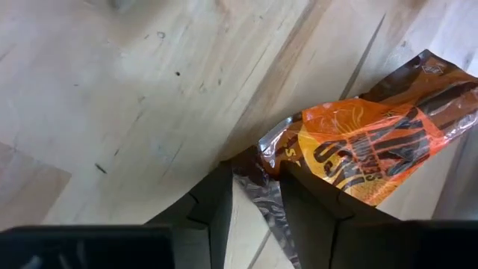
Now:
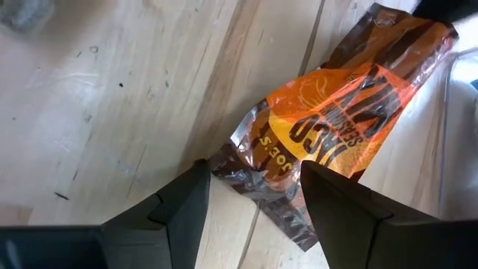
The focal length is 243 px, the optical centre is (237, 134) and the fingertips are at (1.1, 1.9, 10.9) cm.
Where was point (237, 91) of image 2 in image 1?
[281, 100]
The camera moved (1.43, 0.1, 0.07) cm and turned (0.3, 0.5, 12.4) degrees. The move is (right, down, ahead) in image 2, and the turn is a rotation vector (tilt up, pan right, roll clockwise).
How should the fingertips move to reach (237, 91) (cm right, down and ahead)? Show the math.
In image 1: (281, 100)
Lens distortion: small
Corrected for the turn = (281, 100) rotated by (-0.3, -0.5, -12.4) degrees = (271, 93)
Shift in x = 271 − 237 = 34 px
Pixels from centre = 271 − 237 = 34 px
Depth = (focal length × move right − pixels from centre × move ahead) / shift = (243 × 1.43 − 34 × 0.07) / 34 = (347.49 − 2.38) / 34 = 345.11 / 34 = 10.2 cm
Right of the camera = (x − centre x) × depth / focal length = (237 − 237) × 10.2 / 243 = 0.0 cm
Down from the camera = (y − centre y) × depth / focal length = (91 − 134) × 10.2 / 243 = -1.8 cm
Offset = (right, down, depth) − fingertips = (0.0, -1.8, 10.2) − (1.1, 1.9, 10.9) = (-1.1, -3.7, -0.7) cm
If I closed now, would that point be between the fingertips? no
